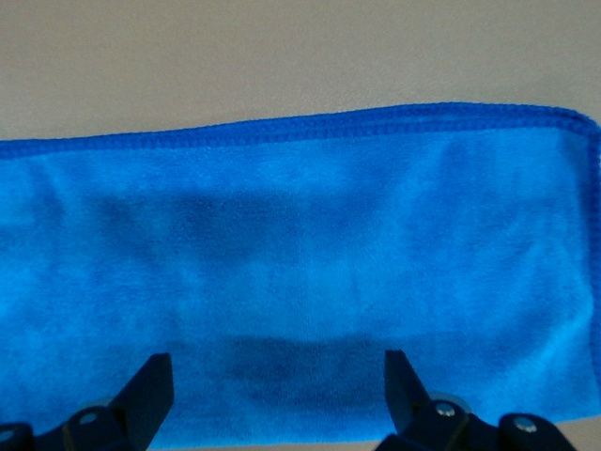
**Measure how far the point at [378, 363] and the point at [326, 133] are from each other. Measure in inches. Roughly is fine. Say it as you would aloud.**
four inches

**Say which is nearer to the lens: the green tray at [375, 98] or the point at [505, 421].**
not in the image

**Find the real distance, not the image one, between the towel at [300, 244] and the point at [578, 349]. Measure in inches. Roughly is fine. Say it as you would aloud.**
five inches

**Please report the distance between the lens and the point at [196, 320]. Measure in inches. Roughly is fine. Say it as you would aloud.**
seven inches

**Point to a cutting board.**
cutting board not visible

